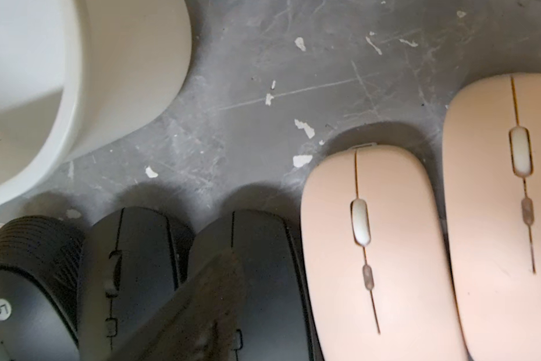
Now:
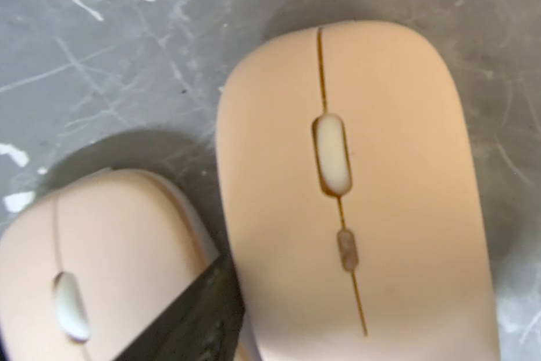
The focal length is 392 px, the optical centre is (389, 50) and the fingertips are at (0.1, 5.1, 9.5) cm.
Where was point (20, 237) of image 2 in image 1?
[326, 174]
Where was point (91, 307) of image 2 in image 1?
[372, 223]
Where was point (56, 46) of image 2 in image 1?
[350, 66]
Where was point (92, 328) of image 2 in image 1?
[371, 237]
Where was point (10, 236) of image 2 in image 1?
[318, 174]
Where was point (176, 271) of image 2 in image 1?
[424, 211]
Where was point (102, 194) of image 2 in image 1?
[382, 155]
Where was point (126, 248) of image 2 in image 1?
[396, 191]
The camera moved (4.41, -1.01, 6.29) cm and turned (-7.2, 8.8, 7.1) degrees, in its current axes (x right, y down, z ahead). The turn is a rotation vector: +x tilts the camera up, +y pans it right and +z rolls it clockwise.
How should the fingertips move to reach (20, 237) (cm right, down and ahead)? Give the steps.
In image 1: (326, 174)
Lens distortion: small
Without the rotation = (326, 174) rotated by (7.2, -8.8, -7.1) degrees = (279, 135)
Shift in x = 279 - 20 = 259 px
Pixels from centre = 279 - 389 = -110 px
Depth = (focal length · move right - pixels from centre · move ahead) / shift = (392 · 4.41 - (-110) · 6.29) / 259 = (1728.72 - (-691.9)) / 259 = 2420.62 / 259 = 9.3 cm
Right of the camera ≈ -8.9 cm
Down from the camera ≈ 4.2 cm
Offset = (right, down, depth) - fingertips = (-8.9, 4.2, 9.3) - (0.1, 5.1, 9.5) = (-9.0, -0.9, -0.2) cm
Between the fingers? no
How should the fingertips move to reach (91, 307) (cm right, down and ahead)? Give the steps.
In image 1: (372, 223)
Lens distortion: small
Without the rotation = (372, 223) rotated by (7.2, -8.8, -7.1) degrees = (331, 173)
Shift in x = 331 - 91 = 240 px
Pixels from centre = 331 - 389 = -58 px
Depth = (focal length · move right - pixels from centre · move ahead) / shift = (392 · 4.41 - (-58) · 6.29) / 240 = (1728.72 - (-364.82)) / 240 = 2093.54 / 240 = 8.7 cm
Right of the camera ≈ -6.7 cm
Down from the camera ≈ 5.4 cm
Offset = (right, down, depth) - fingertips = (-6.7, 5.4, 8.7) - (0.1, 5.1, 9.5) = (-6.8, 0.3, -0.8) cm
Between the fingers? no
